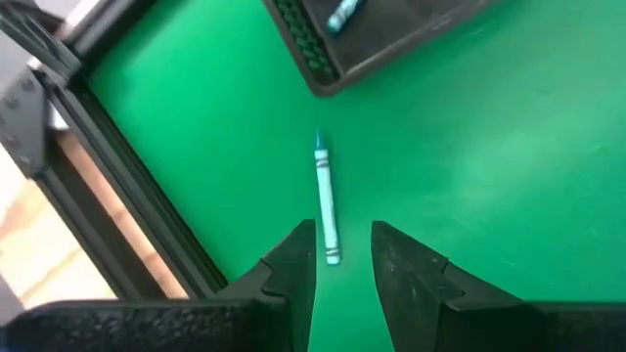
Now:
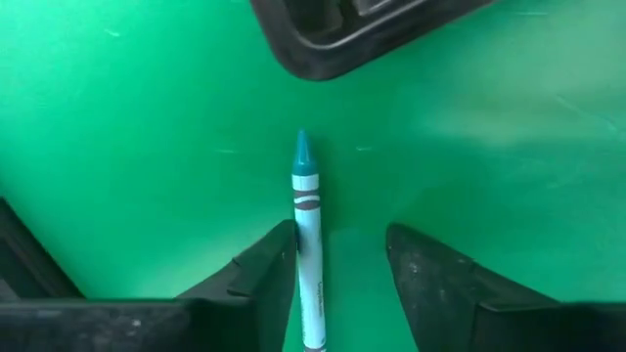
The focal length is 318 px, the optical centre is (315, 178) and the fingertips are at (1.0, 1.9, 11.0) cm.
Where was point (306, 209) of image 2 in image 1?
[322, 167]
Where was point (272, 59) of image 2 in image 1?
[303, 85]
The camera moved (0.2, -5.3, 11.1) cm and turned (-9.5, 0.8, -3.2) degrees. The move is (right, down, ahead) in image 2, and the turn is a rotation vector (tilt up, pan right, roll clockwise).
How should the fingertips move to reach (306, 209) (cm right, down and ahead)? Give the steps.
Match in image 1: (322, 167)
Lens distortion: small
Without the rotation = (322, 167) rotated by (9.5, -0.8, 3.2) degrees = (320, 114)
Parallax in y = 114 - 209 = -95 px
Pixels from centre = 114 - 178 = -64 px
Depth = (focal length * move down - pixels from centre * move ahead) / parallax = (318 * (-5.3) - (-64) * 11.1) / (-95) = (-1685.4 - (-710.4)) / (-95) = -975 / (-95) = 10.3 cm
Right of the camera = (x - centre x) * depth / focal length = (306 - 315) * 10.3 / 318 = -0.3 cm
Down from the camera = (y - centre y) * depth / focal length = (209 - 178) * 10.3 / 318 = 1.0 cm
From the fingertips = (right, down, depth) - fingertips = (-0.3, 1.0, 10.3) - (1.0, 1.9, 11.0) = (-1.3, -0.9, -0.7) cm
Between the fingers? maybe
